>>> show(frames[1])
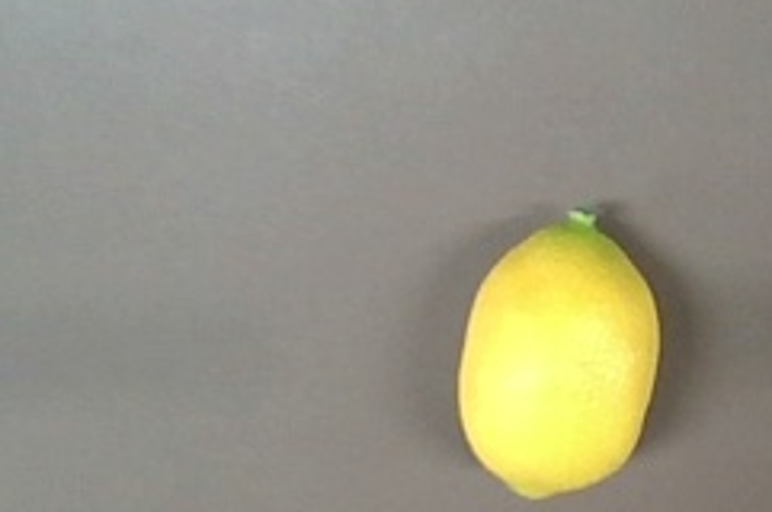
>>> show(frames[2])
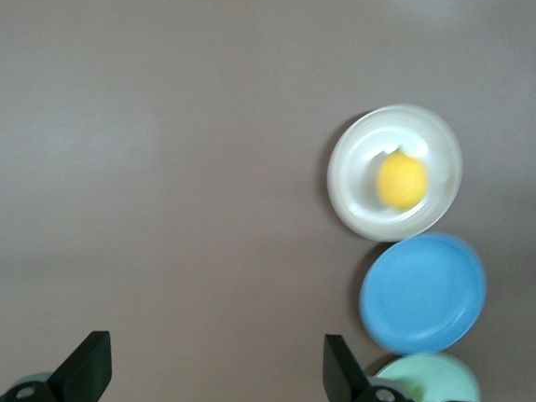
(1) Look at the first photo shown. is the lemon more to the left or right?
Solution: Right
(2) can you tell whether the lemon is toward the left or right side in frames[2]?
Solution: Right
